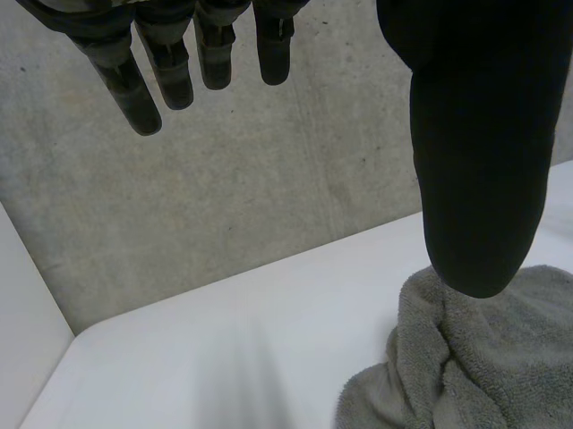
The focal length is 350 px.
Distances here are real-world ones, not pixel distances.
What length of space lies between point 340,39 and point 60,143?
1.785ft

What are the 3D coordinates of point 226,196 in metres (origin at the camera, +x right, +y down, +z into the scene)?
(-0.121, -0.042, 0.697)

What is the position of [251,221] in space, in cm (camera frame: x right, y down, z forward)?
(-7.4, 0.8, 72.2)

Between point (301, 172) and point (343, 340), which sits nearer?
point (343, 340)

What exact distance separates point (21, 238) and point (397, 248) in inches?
27.33

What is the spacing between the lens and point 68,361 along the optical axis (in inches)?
23.48

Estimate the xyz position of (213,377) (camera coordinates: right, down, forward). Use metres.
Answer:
(-0.098, 0.214, 0.465)

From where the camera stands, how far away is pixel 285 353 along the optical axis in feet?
1.554

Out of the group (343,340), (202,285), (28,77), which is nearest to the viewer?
(343,340)

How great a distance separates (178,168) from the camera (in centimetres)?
66.4

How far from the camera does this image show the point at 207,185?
684 millimetres

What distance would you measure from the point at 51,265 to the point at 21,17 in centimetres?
42.4

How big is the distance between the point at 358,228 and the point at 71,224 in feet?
1.887

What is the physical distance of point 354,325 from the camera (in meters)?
0.489

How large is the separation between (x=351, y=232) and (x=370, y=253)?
0.361ft

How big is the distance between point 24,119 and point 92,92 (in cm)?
12.0

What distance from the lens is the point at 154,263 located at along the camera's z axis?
70.2 cm

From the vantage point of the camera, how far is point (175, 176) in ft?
2.187

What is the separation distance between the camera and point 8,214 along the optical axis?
62.3 cm

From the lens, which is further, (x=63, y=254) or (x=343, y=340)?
(x=63, y=254)

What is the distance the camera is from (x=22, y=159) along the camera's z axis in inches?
23.78

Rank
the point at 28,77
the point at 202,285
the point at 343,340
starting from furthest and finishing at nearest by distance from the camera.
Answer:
the point at 202,285, the point at 28,77, the point at 343,340
